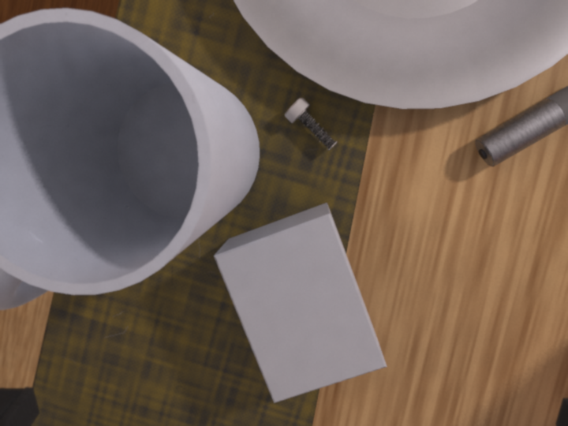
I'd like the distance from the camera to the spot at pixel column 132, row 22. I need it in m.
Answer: 0.206
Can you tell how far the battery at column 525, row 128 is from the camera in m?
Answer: 0.189
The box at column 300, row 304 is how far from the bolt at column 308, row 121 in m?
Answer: 0.080
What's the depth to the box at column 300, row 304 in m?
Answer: 0.184
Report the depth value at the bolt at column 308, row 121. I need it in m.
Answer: 0.200
